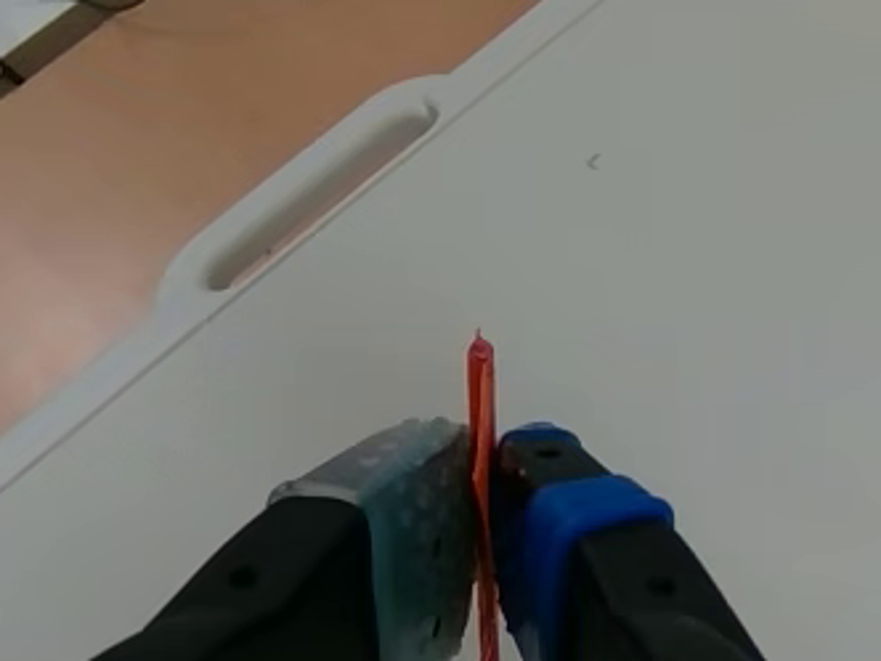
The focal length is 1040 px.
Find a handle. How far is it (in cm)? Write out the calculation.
Pixel: (394, 120)
Edge pixels: (167, 301), (445, 82)
Apparent size = √((445 − 167)² + (301 − 82)²) = 354 px
True size ≈ 13.0 cm
Depth = focal length × true size / apparent size = 1040 × 13.0 / 354 = 38.2 cm
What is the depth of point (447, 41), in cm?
71.1
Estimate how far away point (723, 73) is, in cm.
37.7
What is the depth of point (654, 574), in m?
0.09
